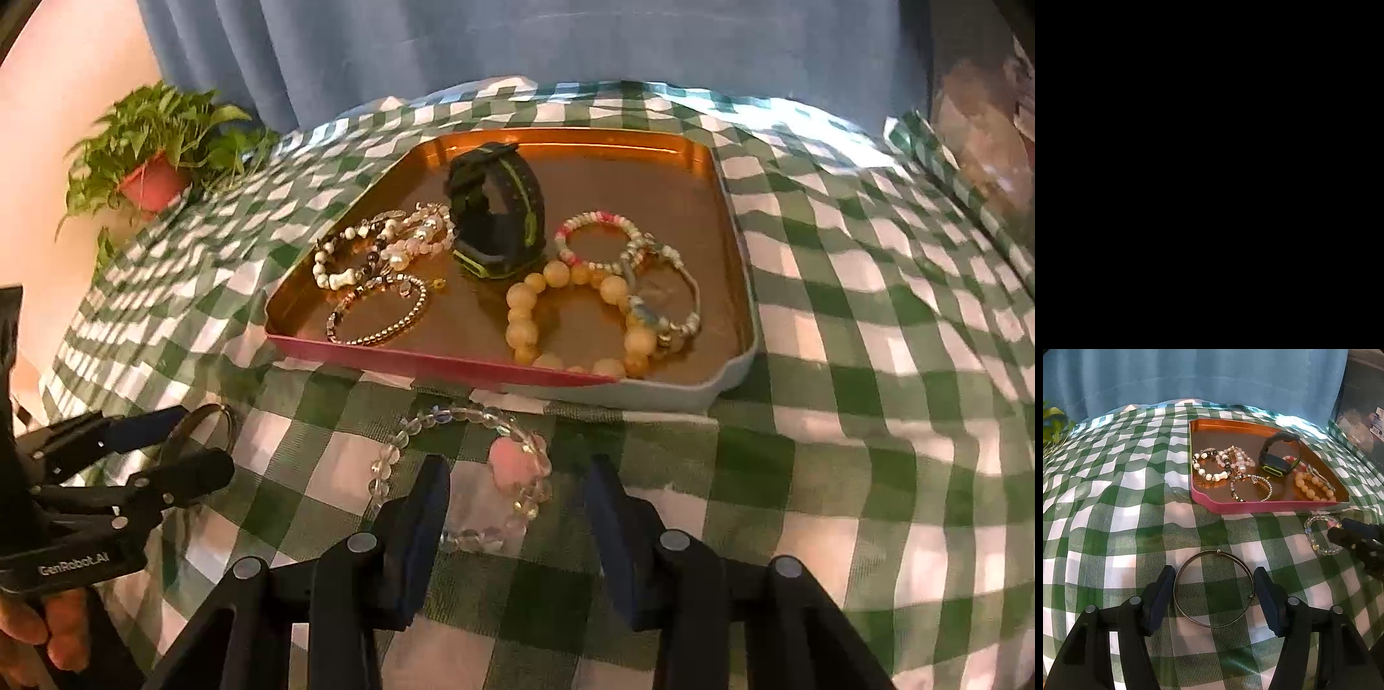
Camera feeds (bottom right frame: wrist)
Input: distance camera the spot at (1289, 426)
Use meters.
Output: ~0.414 meters
Input: How far is the spot at (1216, 511) from me, looking through this camera in meters?
Output: ~0.162 meters
Input: Find the depth of the spot at (1334, 582). Use meters.
Output: ~0.125 meters
Input: I need to know which of the spot at (1259, 559) and the spot at (1216, 429) is farther from the camera.
Output: the spot at (1216, 429)
Input: Estimate the camera's range to the spot at (1192, 537). Use meters.
Output: ~0.144 meters
